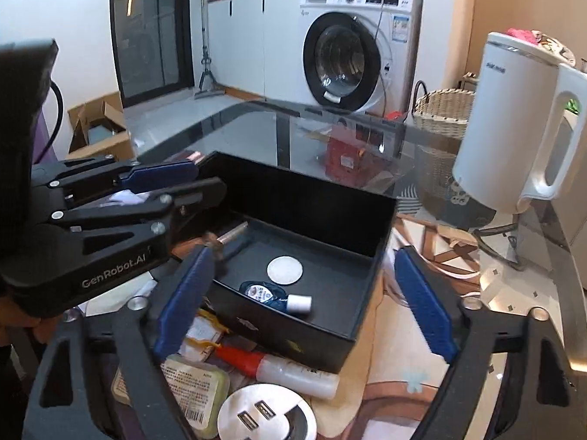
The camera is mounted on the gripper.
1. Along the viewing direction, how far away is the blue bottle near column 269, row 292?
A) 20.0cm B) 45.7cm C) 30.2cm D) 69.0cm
A
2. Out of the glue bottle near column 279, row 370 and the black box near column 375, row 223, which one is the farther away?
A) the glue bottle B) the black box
B
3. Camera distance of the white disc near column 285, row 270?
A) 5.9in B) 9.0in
B
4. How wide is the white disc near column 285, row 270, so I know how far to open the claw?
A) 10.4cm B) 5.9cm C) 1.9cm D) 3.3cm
D
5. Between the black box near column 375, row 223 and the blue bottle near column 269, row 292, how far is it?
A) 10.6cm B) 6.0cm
A
